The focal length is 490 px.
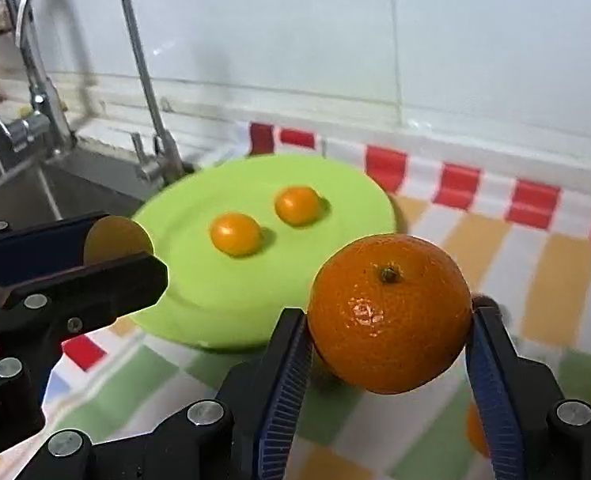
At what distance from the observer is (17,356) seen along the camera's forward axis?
0.107 meters

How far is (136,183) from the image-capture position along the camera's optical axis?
534 millimetres

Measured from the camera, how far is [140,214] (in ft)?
1.352

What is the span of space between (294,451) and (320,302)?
0.537 feet

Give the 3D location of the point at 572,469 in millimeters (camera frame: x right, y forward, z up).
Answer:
(42, 62, -38)

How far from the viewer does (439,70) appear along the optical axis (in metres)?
0.365

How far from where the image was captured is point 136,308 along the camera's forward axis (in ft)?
0.514

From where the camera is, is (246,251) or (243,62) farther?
(243,62)

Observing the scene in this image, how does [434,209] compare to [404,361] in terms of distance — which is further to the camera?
[434,209]

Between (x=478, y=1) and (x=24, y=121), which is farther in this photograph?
(x=24, y=121)

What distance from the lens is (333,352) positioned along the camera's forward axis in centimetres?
10.9

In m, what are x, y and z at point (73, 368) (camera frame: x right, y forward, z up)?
(-0.159, 0.311, -0.092)

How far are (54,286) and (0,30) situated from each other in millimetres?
770

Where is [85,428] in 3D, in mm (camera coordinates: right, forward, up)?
(-135, 270, -118)

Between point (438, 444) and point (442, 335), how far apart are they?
16.1cm

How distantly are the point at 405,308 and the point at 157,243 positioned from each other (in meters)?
0.319

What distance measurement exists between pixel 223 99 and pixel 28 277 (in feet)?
1.313

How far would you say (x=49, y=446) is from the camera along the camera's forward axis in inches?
2.92

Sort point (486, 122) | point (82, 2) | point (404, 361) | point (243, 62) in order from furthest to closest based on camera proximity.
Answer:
point (82, 2)
point (243, 62)
point (486, 122)
point (404, 361)

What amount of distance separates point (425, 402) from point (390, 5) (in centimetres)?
29.7

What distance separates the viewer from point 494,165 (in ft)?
1.207

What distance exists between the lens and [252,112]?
49.7 cm

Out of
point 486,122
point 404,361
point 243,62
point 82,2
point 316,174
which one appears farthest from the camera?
point 82,2
